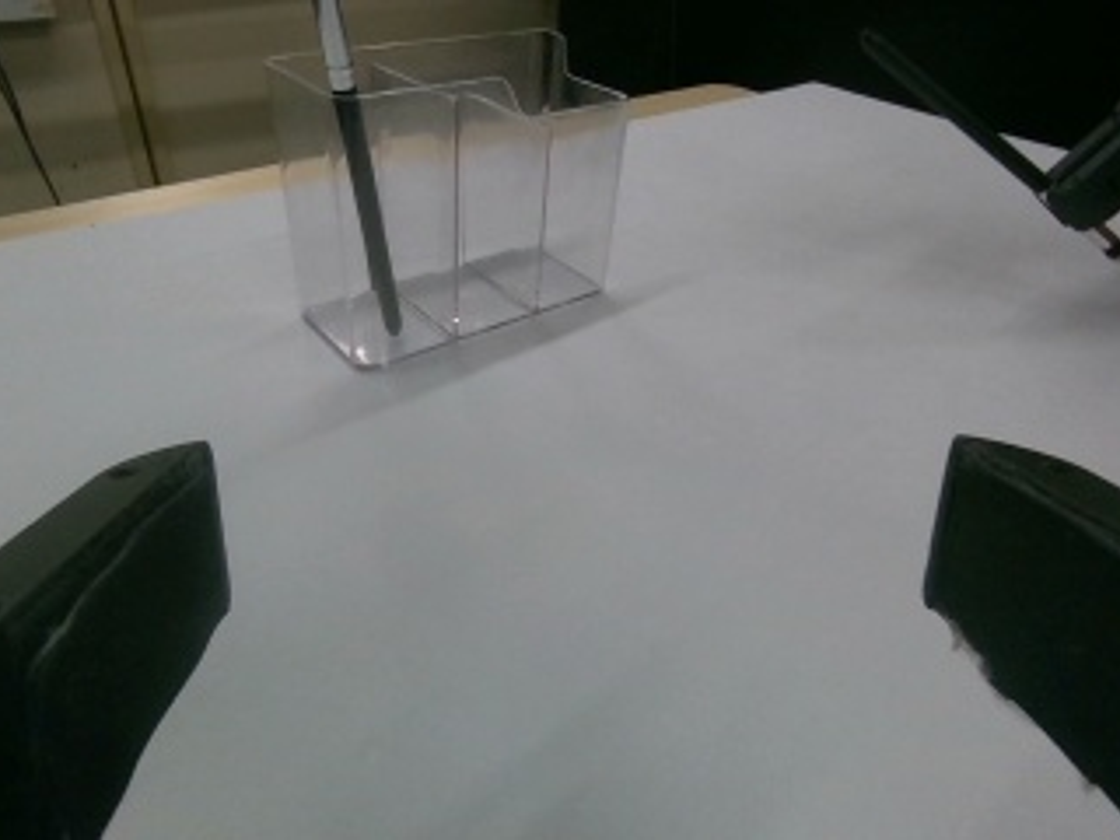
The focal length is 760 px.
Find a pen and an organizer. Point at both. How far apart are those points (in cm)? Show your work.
Pen: at (369, 236), depth ≈ 25.7 cm
Organizer: at (491, 131), depth ≈ 26.4 cm
Gap in the image plane ≈ 5.6 cm
Depth gap = 26.4 − 25.7 = 0.7 cm
Distance = √(gap in the image plane² + depth gap²) = √(5.6² + 0.7²) = 5.6 cm
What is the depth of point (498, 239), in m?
0.292
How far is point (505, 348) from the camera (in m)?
0.307
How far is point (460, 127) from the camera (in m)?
0.255
